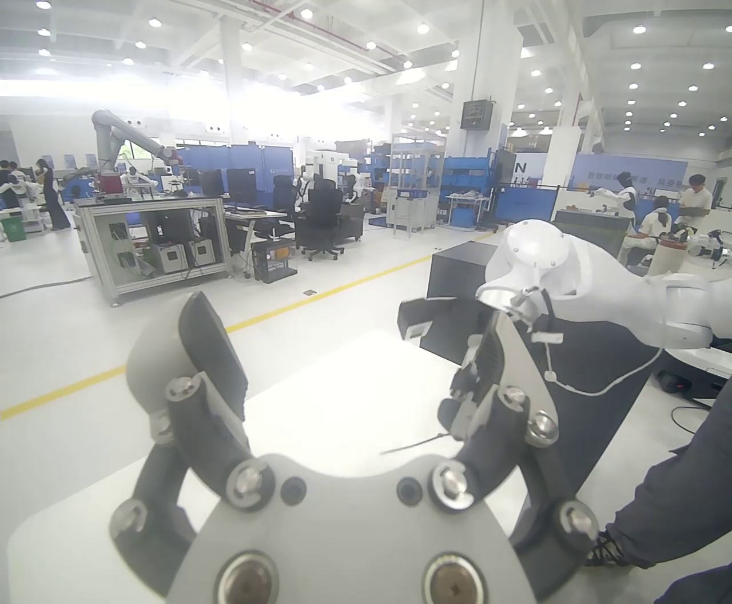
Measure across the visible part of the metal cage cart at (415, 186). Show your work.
True span ~ 111.8 cm
Edges: (387, 183), (440, 189)
Span in pixels = sqrt((440 - 387)**2 + (189 - 183)**2) = 53 px
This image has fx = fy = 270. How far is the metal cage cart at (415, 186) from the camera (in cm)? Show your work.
Depth = focal length * true span / span in pixels = 270 * 111.8 / 53 = 569.5 cm
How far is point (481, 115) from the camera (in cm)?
545.8
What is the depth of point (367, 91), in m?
6.63
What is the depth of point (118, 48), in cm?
466.3
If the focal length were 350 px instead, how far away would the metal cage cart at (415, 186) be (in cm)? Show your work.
Depth = focal length * true span / span in pixels = 350 * 111.8 / 53 = 738.3 cm
